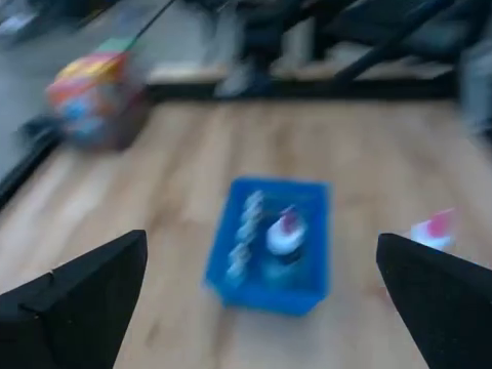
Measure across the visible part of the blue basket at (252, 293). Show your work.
Physical span ≈ 15.2 cm
Edges: (264, 309), (274, 179)
Span in the image = √((274 − 264)² + (309 − 179)²) = 130 px
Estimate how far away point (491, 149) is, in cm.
51.2
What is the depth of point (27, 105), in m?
2.636
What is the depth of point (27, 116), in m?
2.507
